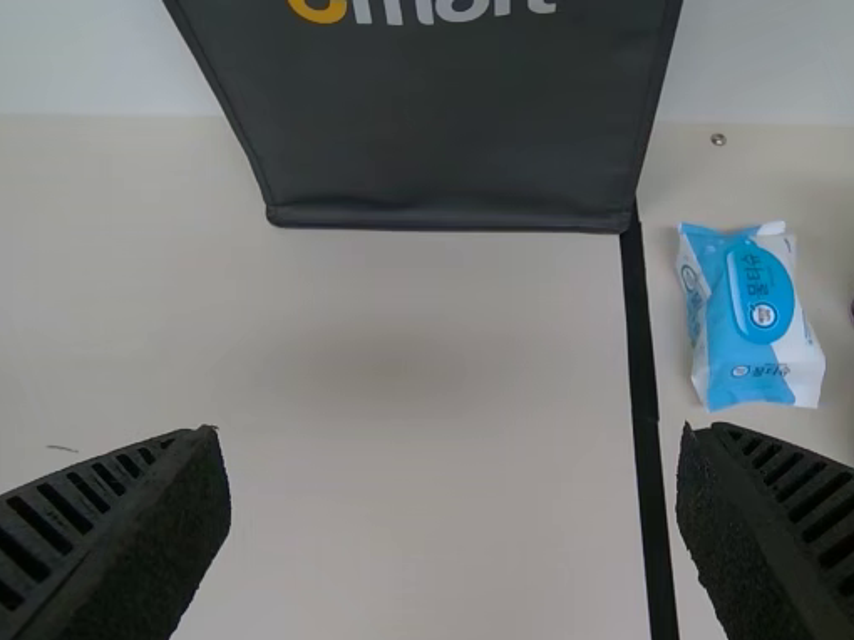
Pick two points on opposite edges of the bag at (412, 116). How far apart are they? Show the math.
True size ≈ 28.8 cm
Opposite edges: (228, 116), (652, 116)
Apparent size = 652 - 228 = 424 px
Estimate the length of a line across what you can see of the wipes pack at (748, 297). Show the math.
True size ≈ 12.7 cm
Opposite edges: (740, 231), (762, 400)
Apparent size = sqrt((762 - 740)^2 + (400 - 231)^2) = 170 px
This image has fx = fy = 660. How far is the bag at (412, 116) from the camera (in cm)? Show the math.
Distance from the camera = focal length * true size / apparent size = 660 * 28.8 / 424 = 44.8 cm
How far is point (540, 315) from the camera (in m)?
0.51
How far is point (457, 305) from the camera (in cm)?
51.0
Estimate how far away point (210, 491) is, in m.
0.11
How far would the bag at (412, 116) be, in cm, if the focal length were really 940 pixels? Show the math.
Distance from the camera = focal length * true size / apparent size = 940 * 28.8 / 424 = 63.8 cm
